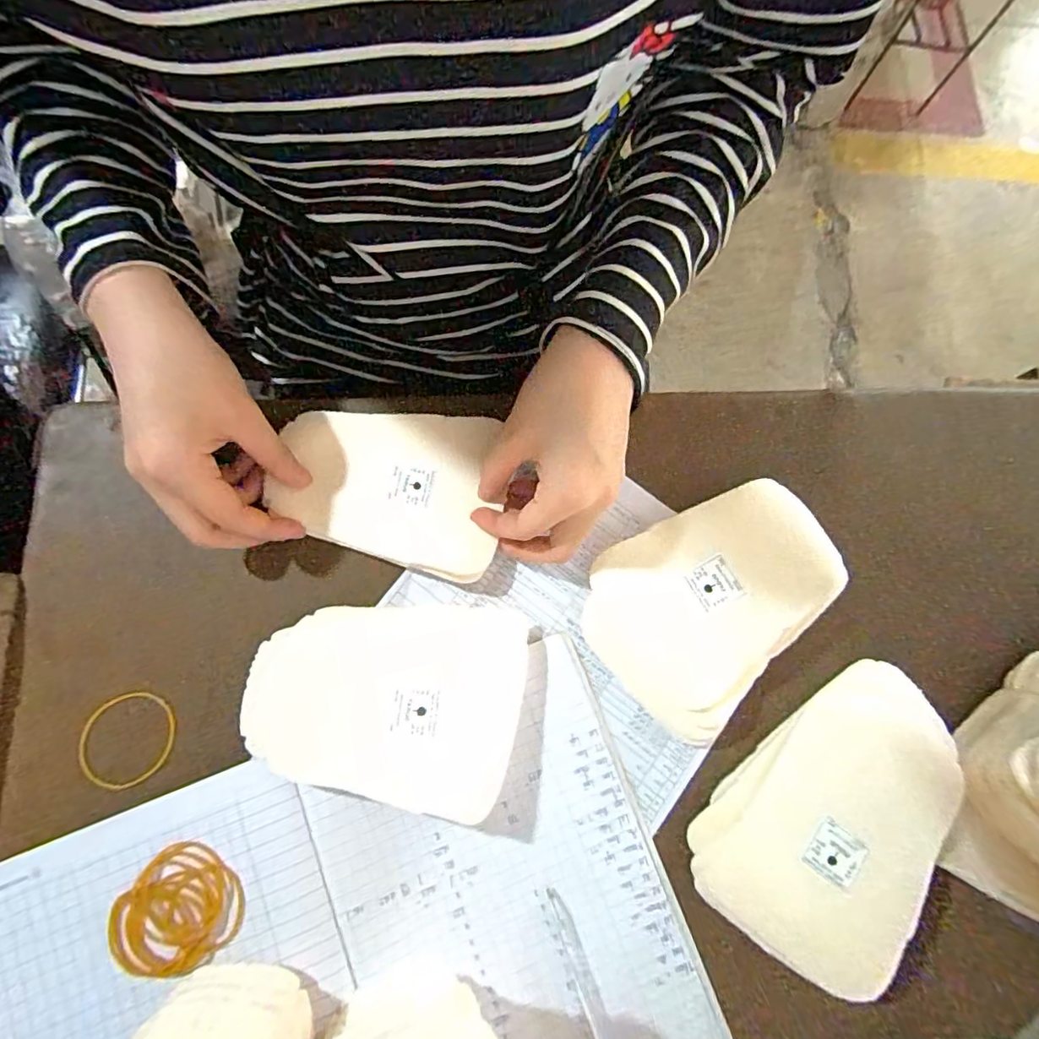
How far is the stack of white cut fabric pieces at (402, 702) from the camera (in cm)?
30.3
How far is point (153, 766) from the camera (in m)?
0.306
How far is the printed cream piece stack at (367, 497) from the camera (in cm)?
33.7
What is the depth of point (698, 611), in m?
0.315
